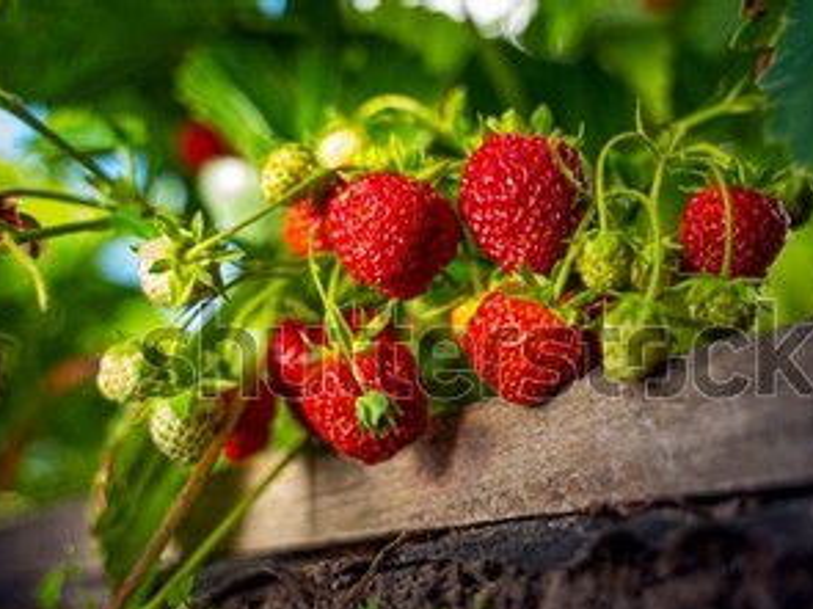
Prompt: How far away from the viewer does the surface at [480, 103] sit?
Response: 565 millimeters

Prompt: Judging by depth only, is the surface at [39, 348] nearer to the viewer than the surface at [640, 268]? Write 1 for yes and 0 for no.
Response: 0

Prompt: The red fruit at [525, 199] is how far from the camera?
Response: 457 millimeters

